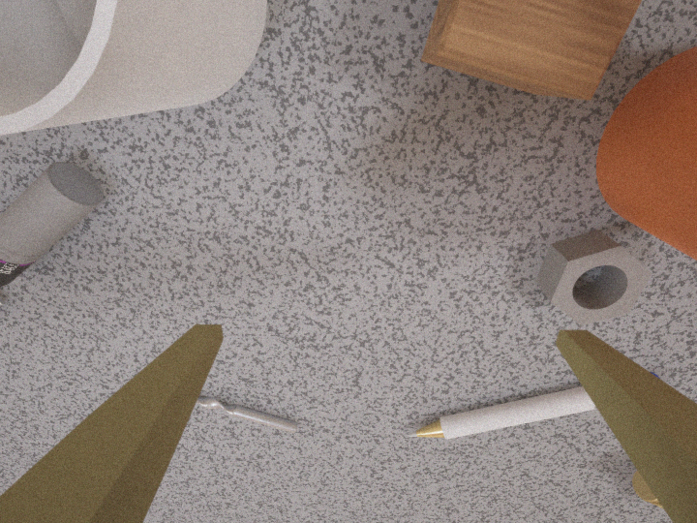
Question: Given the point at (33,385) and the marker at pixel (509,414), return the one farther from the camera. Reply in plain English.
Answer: The point at (33,385) is more distant.

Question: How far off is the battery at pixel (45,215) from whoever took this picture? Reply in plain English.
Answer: Roughly 0.146 meters.

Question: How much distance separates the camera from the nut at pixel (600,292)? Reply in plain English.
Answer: I'd estimate 0.157 meters.

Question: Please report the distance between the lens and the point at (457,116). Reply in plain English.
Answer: About 0.139 meters.

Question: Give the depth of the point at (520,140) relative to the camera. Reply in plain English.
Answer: Maybe 0.141 meters.

